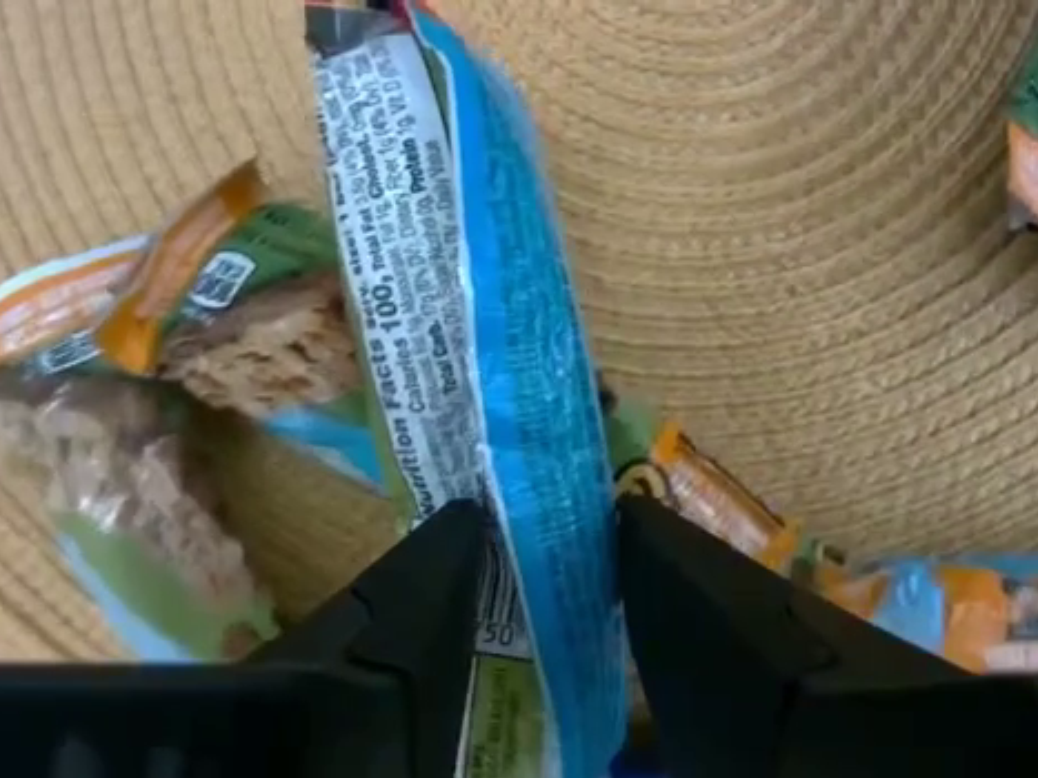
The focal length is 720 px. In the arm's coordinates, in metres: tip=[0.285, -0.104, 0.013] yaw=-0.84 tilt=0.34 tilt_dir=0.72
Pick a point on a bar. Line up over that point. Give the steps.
Bar: pixel (494, 378)
Going straight down, the gripper lands at: (554, 532)
Gap right in the image ≈ -0.009 m
Gap up in the image ≈ 0.023 m
Image right, in the arm's axes = (cos(yaw), sin(yaw)) = (cos(-0.84), sin(-0.84)) = (0.667, -0.745)
Image up, in the arm's axes = (-sin(yaw), cos(yaw)) = (0.745, 0.667)
Move = gap right × image right + gap up × image up = -0.009 × (0.667, -0.745) + 0.023 × (0.745, 0.667) = (0.011, 0.022) m
New position = tip + move = (0.285, -0.104) + (0.011, 0.022) = (0.296, -0.082) m
Length of the move = √(0.011² + 0.022²) = 0.025 m
Lined up before moving (within 0.02 m)? 0.025 ≥ 0.02, so no
